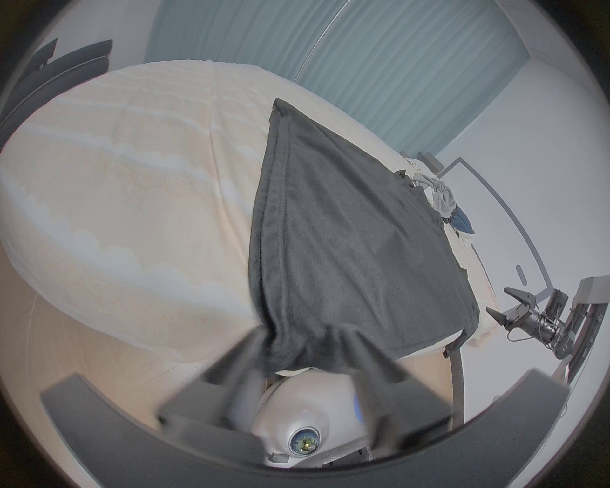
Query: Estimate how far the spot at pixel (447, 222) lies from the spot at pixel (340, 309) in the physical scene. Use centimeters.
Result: 87.5
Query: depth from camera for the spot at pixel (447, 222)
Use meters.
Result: 0.645
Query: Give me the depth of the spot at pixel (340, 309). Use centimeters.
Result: 11.1
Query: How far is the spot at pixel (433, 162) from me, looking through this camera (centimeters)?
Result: 130.6
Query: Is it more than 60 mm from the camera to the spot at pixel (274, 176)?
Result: Yes
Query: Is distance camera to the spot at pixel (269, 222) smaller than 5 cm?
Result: No
